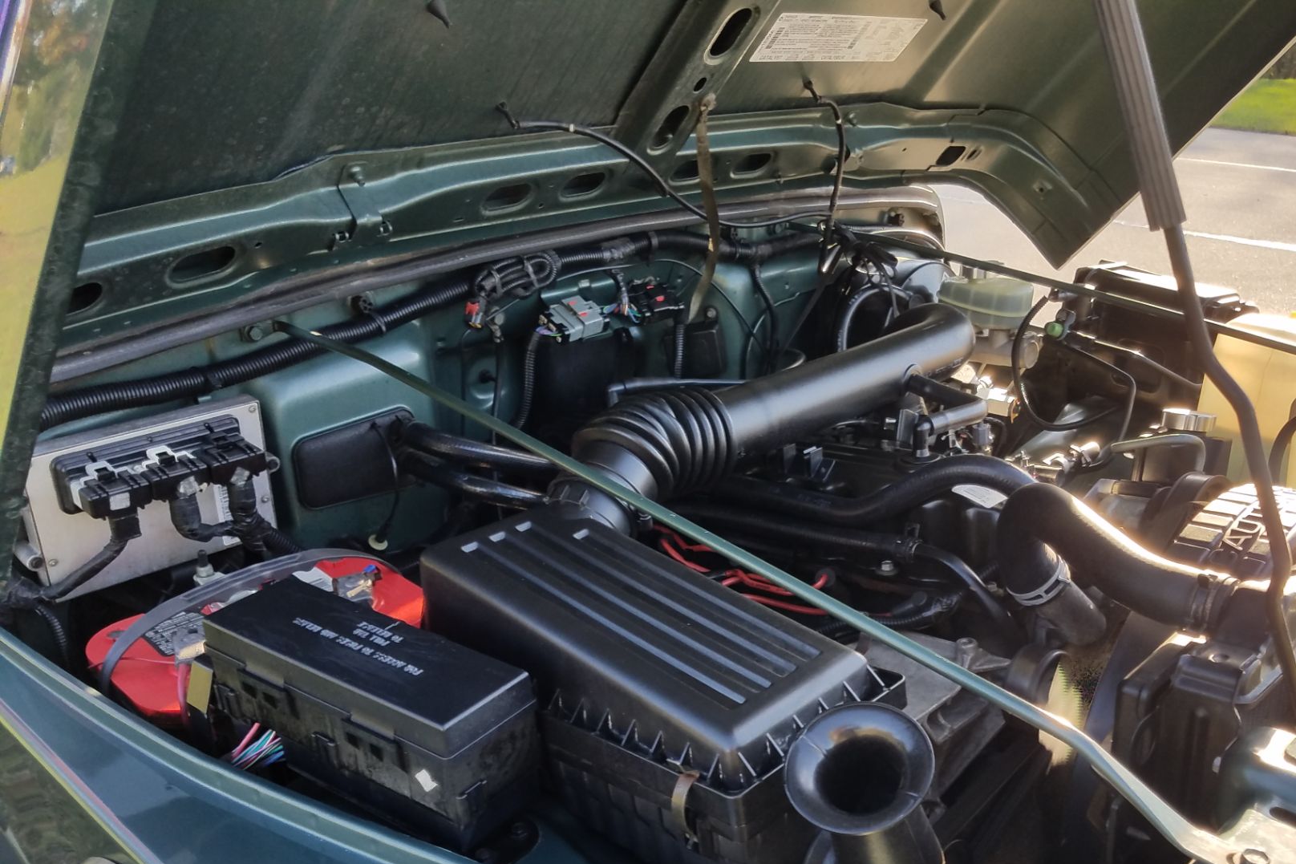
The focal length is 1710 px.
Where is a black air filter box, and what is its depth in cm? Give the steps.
Position in the image: (654, 695)
Endpoints: (473, 533), (806, 843)
Apparent span = sqrt((806 - 473)**2 + (843 - 533)**2) = 455 px
Real span ~ 28.9 cm
Distance from the camera = focal length * real span / apparent span = 1710 * 28.9 / 455 = 108.6 cm
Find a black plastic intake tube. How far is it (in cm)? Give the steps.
Position in the image: (755, 413)
Endpoints: (552, 490), (970, 330)
Apparent span = sqrt((970 - 552)**2 + (490 - 330)**2) = 448 px
Real span ~ 38.1 cm
Distance from the camera = focal length * real span / apparent span = 1710 * 38.1 / 448 = 145.4 cm
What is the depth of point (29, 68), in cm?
97.1
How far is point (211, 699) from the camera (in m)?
1.18
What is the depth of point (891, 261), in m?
1.86
